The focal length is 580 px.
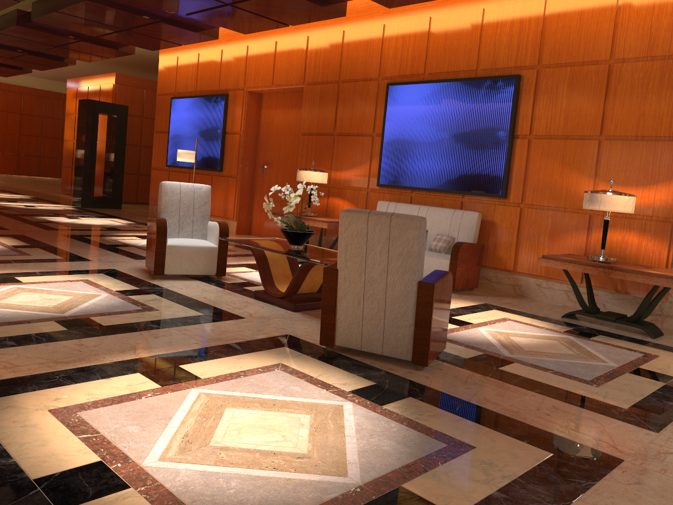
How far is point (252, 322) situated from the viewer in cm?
443

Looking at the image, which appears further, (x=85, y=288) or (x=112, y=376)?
(x=85, y=288)

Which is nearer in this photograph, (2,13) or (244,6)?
(244,6)

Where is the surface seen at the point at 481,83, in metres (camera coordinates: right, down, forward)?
(1.78, -1.79, 7.15)

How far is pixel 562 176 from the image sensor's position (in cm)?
648

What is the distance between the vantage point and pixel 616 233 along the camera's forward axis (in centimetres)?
609

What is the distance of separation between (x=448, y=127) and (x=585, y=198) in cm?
233

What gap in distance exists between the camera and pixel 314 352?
150 inches

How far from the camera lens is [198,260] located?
592 cm

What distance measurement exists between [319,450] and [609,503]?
3.73 feet

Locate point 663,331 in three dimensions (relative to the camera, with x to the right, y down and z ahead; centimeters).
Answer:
(314, 98, 559)

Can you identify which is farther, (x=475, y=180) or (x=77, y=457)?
(x=475, y=180)

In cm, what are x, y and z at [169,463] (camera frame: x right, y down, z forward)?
(-63, 88, 219)

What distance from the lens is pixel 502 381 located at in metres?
3.59

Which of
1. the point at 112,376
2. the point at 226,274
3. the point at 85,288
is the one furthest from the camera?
the point at 226,274

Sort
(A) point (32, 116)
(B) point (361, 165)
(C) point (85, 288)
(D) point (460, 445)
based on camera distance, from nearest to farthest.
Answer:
1. (D) point (460, 445)
2. (C) point (85, 288)
3. (B) point (361, 165)
4. (A) point (32, 116)

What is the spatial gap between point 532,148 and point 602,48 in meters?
1.25

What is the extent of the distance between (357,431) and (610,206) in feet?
12.6

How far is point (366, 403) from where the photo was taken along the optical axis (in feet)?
9.84

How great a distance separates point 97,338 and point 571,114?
17.4 ft

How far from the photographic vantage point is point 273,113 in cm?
1055

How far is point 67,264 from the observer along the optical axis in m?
6.10

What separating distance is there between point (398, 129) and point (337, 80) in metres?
1.55
